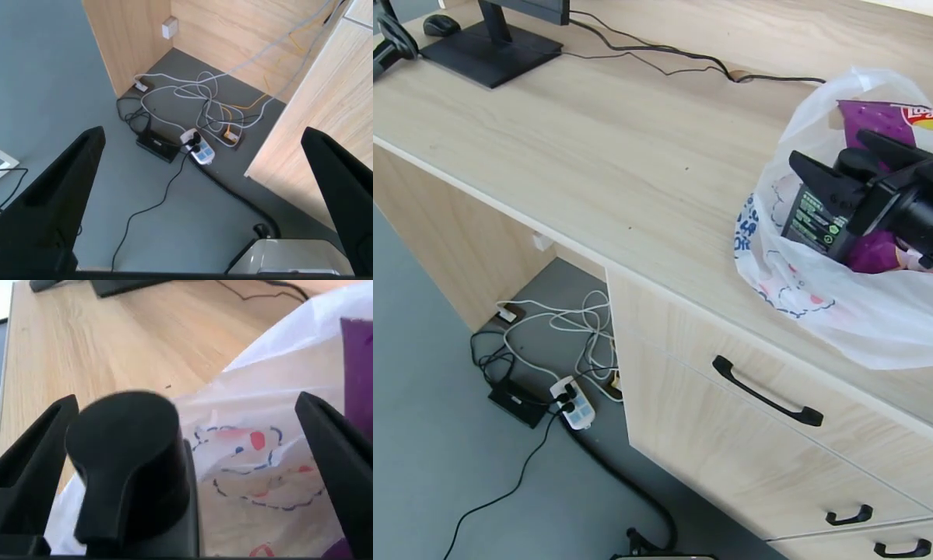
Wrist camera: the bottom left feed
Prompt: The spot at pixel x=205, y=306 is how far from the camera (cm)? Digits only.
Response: 52.5

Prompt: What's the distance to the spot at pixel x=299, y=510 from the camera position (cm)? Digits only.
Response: 16.7

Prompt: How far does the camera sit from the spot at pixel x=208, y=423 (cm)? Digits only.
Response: 17.6

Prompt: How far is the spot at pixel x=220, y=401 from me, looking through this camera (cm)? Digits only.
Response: 17.7

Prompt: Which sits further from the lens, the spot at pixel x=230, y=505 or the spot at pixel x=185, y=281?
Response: spot at pixel x=185, y=281

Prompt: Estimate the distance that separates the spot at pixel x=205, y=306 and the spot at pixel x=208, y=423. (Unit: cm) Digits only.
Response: 41.0

